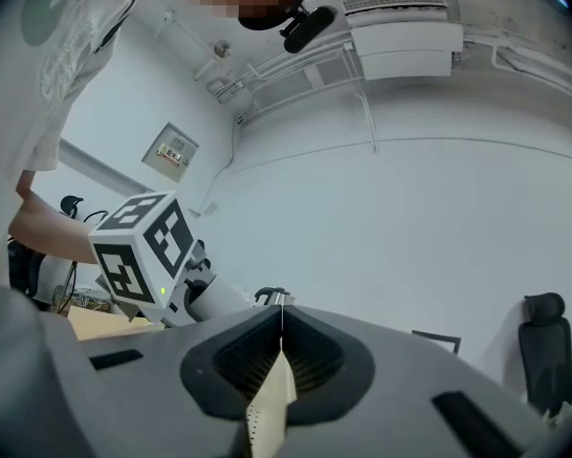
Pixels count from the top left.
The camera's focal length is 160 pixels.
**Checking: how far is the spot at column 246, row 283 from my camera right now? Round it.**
about 125 cm

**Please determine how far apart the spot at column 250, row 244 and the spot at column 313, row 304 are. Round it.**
about 73 cm

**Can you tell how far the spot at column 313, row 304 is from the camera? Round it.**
about 93 cm

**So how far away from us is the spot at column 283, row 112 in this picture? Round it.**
about 184 cm

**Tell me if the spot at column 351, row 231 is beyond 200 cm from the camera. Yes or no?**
no

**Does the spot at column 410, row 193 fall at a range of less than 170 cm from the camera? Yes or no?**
yes

